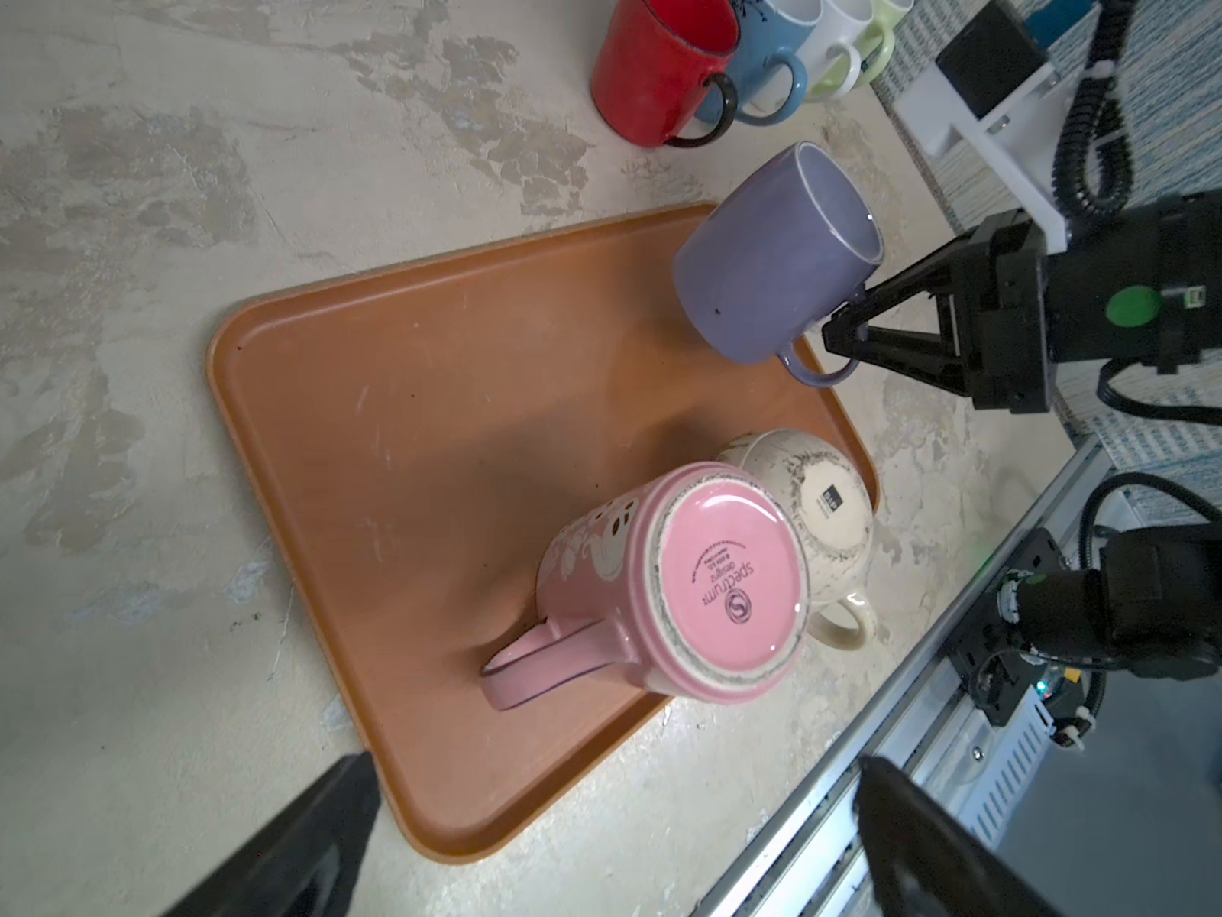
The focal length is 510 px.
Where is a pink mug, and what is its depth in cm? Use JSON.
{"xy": [673, 581], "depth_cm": 18.8}
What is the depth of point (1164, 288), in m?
0.19
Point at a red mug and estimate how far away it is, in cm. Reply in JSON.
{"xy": [668, 49], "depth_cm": 34.5}
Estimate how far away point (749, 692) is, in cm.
18.7
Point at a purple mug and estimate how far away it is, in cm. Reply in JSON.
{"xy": [785, 253], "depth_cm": 26.9}
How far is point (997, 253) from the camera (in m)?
0.23
